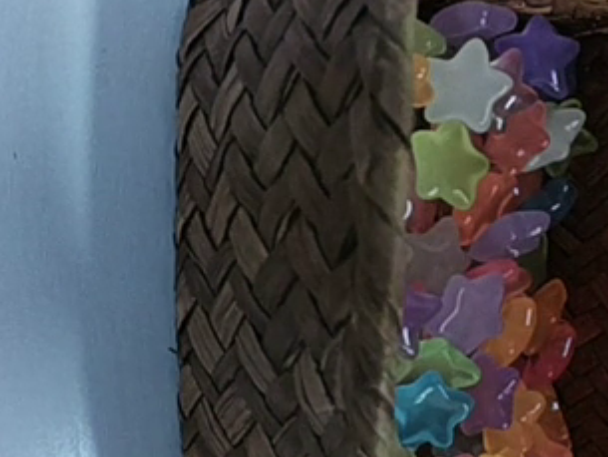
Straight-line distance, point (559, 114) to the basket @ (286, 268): 9.1 cm.
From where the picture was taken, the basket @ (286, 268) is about 9.7 cm away.
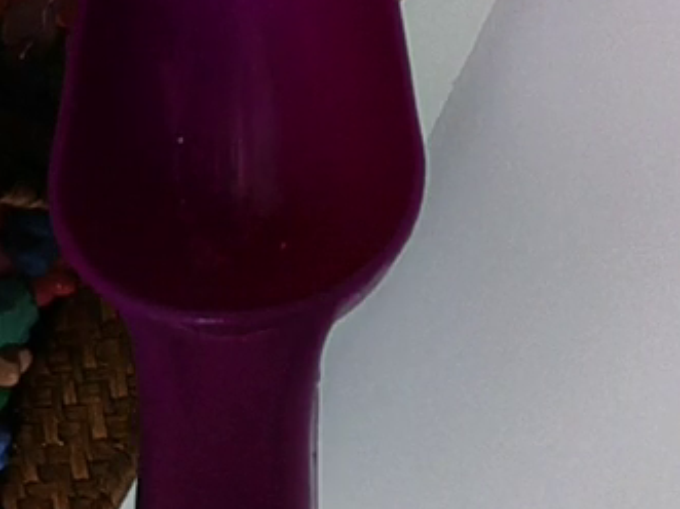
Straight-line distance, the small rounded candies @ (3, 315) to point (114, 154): 10.9 cm.
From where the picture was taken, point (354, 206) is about 11.3 cm away.
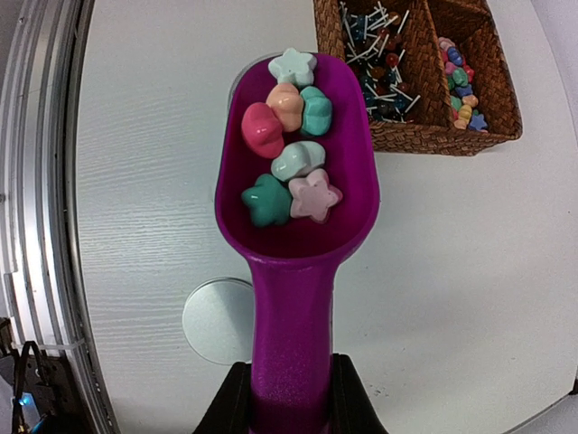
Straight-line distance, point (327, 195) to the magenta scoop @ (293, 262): 4.5 cm.
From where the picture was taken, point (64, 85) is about 27.6 cm away.
